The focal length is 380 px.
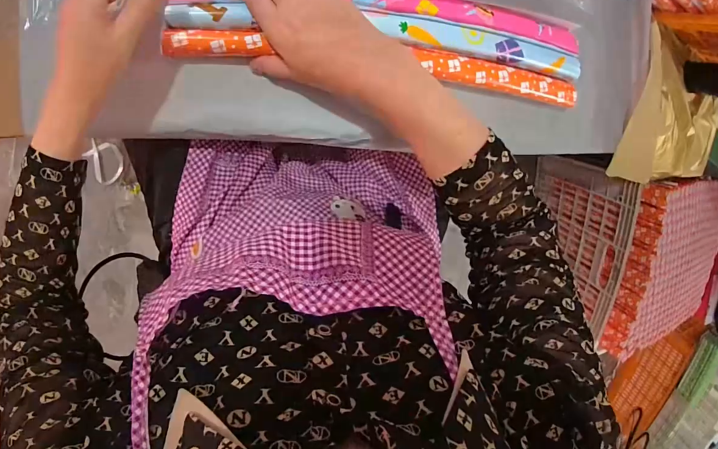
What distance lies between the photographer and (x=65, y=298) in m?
0.25

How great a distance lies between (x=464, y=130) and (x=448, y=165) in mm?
32

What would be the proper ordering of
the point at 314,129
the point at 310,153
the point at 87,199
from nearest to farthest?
1. the point at 314,129
2. the point at 310,153
3. the point at 87,199

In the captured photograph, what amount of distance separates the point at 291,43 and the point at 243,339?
0.712ft

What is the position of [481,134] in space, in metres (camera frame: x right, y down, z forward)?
(0.106, -0.072, 0.301)

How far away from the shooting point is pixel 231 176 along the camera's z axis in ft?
1.39

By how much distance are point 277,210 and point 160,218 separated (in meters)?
0.15

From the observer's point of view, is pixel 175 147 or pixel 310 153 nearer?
pixel 175 147

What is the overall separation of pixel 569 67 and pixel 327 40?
0.32 meters

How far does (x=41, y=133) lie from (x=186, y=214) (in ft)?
0.69

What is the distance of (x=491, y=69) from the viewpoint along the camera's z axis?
35.5cm

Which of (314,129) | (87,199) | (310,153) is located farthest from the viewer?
(87,199)

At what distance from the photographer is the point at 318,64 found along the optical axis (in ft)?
0.87

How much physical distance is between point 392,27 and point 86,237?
87.3cm

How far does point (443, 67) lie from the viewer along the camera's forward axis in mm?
339

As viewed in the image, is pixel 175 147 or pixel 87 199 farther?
pixel 87 199

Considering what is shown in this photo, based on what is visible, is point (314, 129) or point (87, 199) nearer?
point (314, 129)

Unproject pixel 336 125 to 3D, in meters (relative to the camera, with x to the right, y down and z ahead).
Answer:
(-0.020, -0.096, 0.360)

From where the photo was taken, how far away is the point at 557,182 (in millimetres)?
961

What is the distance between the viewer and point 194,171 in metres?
0.40

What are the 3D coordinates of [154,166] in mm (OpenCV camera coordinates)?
(-238, -66, 391)

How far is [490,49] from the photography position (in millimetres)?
345

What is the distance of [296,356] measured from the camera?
214mm
